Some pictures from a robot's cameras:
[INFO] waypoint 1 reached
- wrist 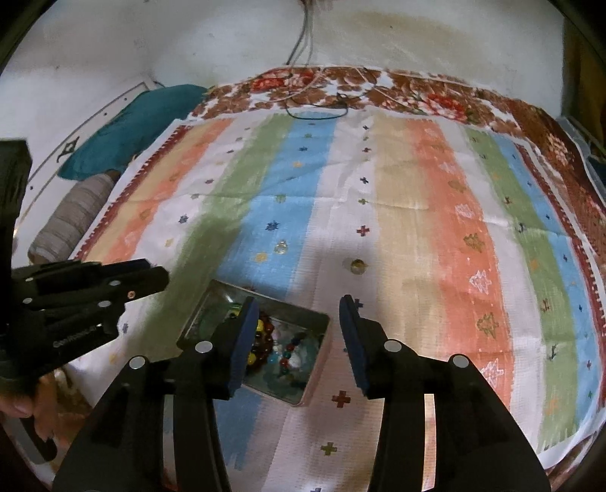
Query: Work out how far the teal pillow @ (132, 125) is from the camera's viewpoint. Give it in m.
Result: 0.599 m
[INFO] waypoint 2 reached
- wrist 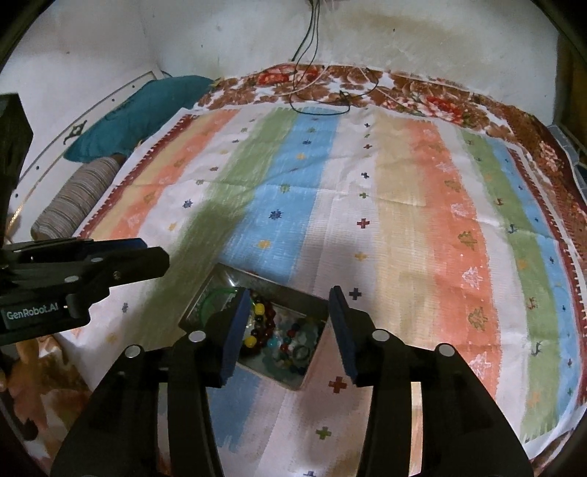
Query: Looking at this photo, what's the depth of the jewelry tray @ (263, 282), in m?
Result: 0.233 m
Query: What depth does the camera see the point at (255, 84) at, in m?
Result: 0.773 m
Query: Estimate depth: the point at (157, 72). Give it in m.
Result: 0.821 m
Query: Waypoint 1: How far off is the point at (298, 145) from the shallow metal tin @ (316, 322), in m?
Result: 0.418 m
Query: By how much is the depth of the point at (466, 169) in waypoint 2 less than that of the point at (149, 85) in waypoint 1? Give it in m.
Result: 0.414 m
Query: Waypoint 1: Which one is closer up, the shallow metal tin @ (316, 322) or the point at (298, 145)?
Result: the shallow metal tin @ (316, 322)
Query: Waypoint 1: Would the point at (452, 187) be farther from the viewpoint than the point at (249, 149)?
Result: no
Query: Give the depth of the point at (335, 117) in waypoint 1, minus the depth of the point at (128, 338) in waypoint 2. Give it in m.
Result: 0.334 m
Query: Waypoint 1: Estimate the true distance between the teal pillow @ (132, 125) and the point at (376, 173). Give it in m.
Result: 0.846 m
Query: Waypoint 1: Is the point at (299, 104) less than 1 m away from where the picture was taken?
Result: yes
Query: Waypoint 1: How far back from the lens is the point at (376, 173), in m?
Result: 0.408 m
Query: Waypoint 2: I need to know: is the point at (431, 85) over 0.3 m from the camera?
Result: yes
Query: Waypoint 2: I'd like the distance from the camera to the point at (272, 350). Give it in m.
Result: 0.236 m
